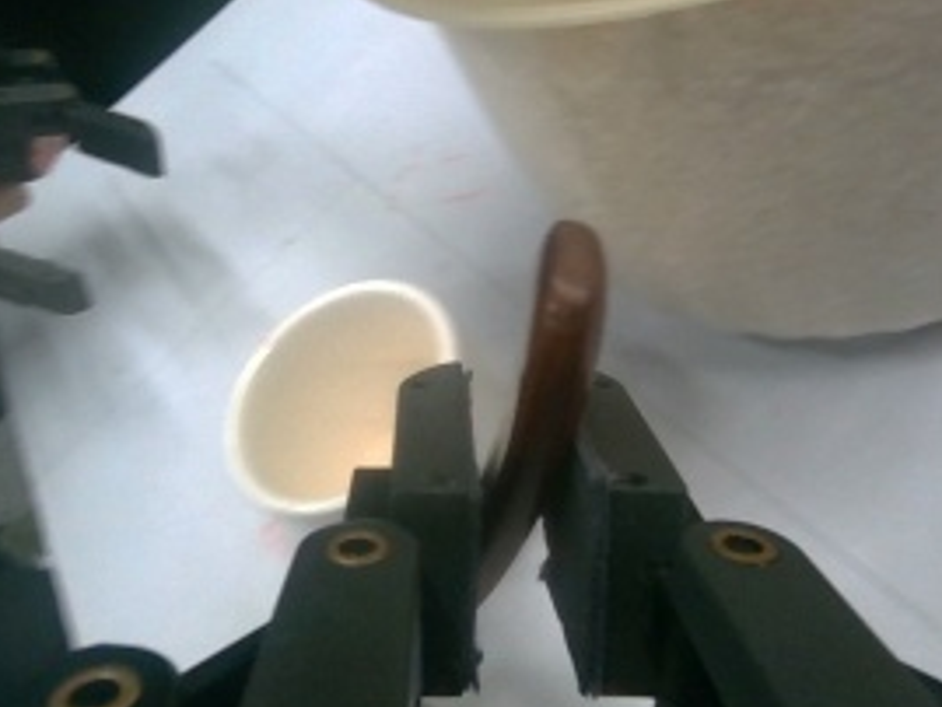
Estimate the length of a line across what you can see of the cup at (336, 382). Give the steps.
Real size ≈ 6.2 cm
Edge pixels: (259, 504), (398, 286)
Size in pixels = √((398 − 259)² + (504 − 286)²) = 259 px
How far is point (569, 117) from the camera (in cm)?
14.7
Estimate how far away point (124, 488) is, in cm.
30.7
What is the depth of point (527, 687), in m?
0.19
